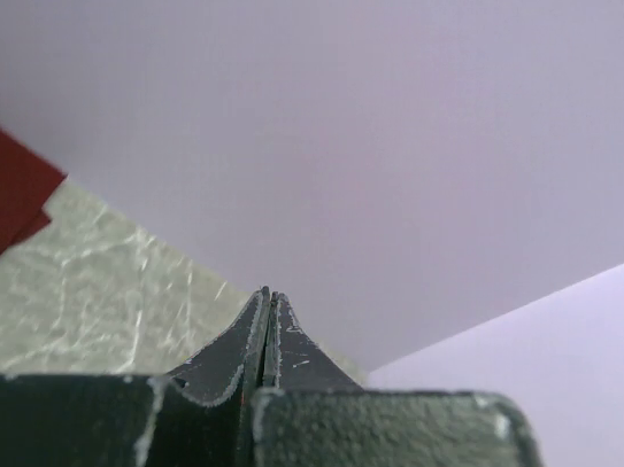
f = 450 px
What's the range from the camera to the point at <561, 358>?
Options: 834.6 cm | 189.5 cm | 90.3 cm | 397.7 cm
90.3 cm
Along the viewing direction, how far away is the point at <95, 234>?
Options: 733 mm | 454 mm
733 mm
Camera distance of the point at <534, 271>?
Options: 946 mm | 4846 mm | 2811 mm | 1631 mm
946 mm
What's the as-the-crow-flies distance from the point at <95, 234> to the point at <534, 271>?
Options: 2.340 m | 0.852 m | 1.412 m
0.852 m
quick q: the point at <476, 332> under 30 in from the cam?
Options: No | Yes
No
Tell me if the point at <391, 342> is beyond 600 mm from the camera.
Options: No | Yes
Yes
